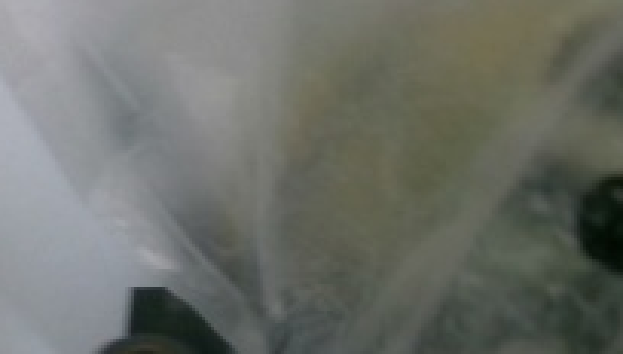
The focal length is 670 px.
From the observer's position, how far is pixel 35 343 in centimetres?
10.1

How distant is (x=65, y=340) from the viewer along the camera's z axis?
10.3 centimetres

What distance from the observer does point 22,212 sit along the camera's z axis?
11.3 cm

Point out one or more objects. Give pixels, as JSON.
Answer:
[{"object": "bag film", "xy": [395, 77]}]

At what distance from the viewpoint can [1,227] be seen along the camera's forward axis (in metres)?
0.111
